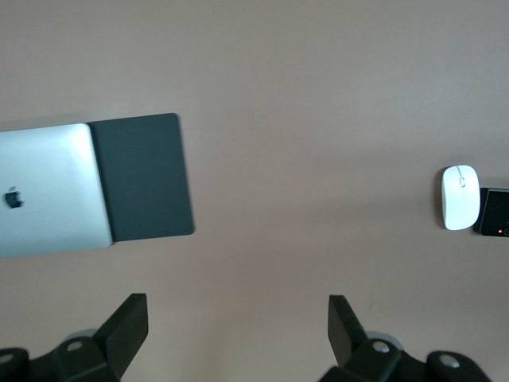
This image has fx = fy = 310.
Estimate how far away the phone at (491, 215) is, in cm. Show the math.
True size ≈ 8.5 cm
Opposite edges: (491, 188), (491, 235)
Apparent size = 235 - 188 = 47 px
Distance = focal length * true size / apparent size = 310 * 8.5 / 47 = 56.1 cm
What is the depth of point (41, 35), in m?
0.479
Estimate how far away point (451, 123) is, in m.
0.511
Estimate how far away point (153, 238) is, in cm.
54.1
